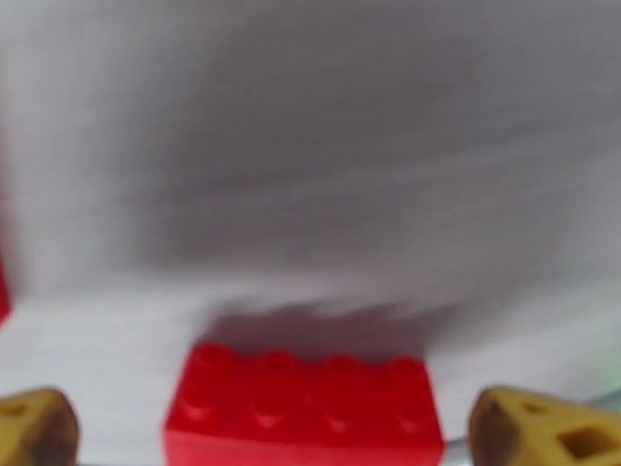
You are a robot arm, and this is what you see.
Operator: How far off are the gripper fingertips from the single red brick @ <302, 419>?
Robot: 11 mm
